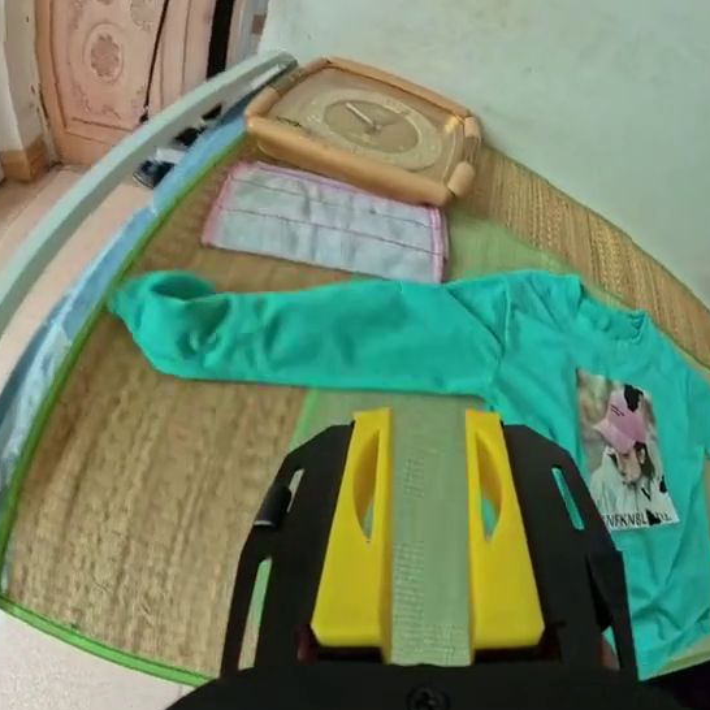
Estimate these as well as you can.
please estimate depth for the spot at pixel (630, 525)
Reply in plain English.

Around 466mm.

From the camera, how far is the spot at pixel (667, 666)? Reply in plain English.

It's about 346mm away.

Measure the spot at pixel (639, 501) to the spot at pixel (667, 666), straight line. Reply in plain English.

Looks like 367mm.

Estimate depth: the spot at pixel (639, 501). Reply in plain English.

I'd estimate 500mm.

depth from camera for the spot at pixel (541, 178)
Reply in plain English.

The depth is 885mm.

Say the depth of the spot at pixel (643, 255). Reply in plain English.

That's 932mm.

